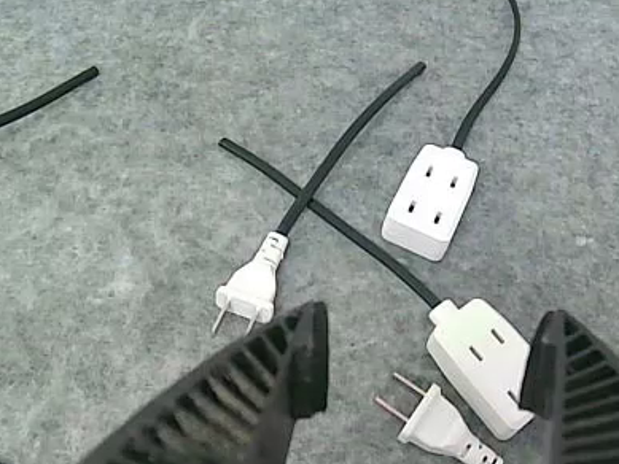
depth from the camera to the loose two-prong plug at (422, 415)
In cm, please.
26.8 cm

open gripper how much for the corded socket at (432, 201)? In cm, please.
3.0 cm

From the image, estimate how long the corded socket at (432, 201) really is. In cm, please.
5.2 cm

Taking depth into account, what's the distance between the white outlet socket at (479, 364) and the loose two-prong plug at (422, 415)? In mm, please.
29 mm

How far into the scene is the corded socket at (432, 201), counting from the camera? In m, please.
0.309 m

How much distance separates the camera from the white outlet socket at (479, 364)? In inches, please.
10.8 in

